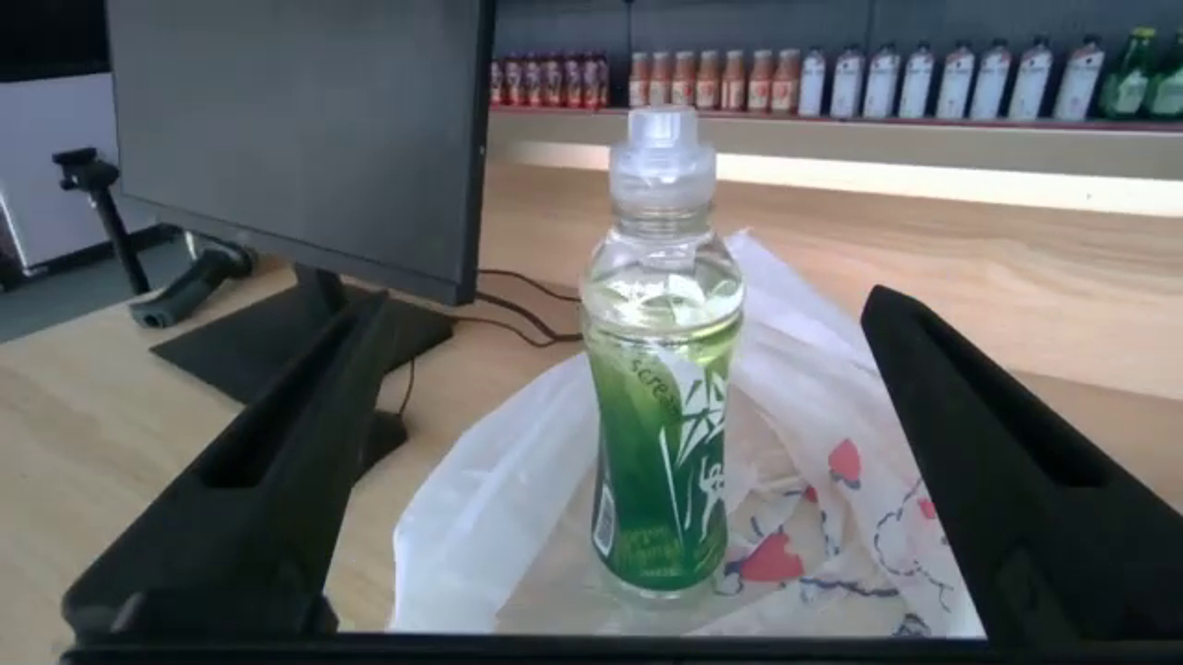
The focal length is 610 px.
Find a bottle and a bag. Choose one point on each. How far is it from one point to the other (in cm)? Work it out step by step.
Bottle: at (662, 283), depth ≈ 17.0 cm
Bag: at (840, 566), depth ≈ 29.4 cm
Offset in the image plane ≈ 16.2 cm
Depth offset = 29.4 − 17.0 = 12.4 cm
Straight-line distance = √(offset in the image plane² + depth offset²) = √(16.2² + 12.4²) = 20.4 cm
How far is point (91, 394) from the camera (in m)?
0.49
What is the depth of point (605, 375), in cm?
19.3
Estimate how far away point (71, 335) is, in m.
0.59
